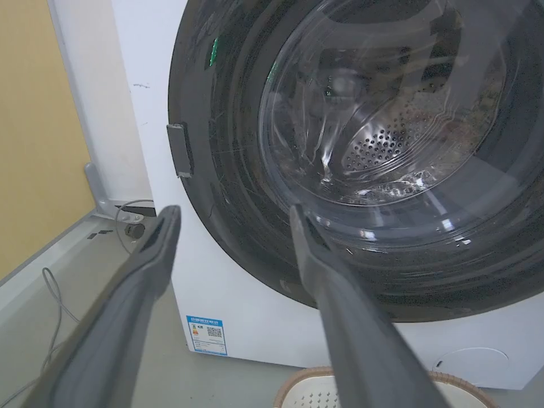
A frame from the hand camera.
Estimate depth: pixel 232,63.
A. 120 millimetres
B. 179 millimetres
C. 266 millimetres
D. 395 millimetres
C. 266 millimetres

How far back from the lens is pixel 475,79?
A. 143 millimetres
B. 305 millimetres
C. 652 millimetres
B. 305 millimetres

From where the camera sits, does pixel 50,149 lie nearer than pixel 266,301?
A. Yes
B. No
B. No

need distance pixel 475,79 to pixel 266,301
A. 811 millimetres
B. 3434 millimetres
C. 1669 millimetres
D. 394 millimetres
D. 394 millimetres

